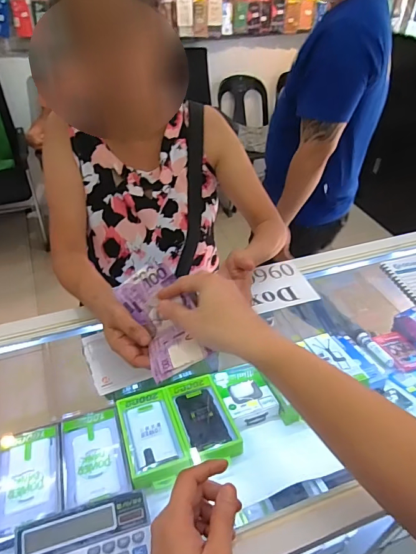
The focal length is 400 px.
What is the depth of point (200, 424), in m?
0.746
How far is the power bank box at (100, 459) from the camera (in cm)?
70.6
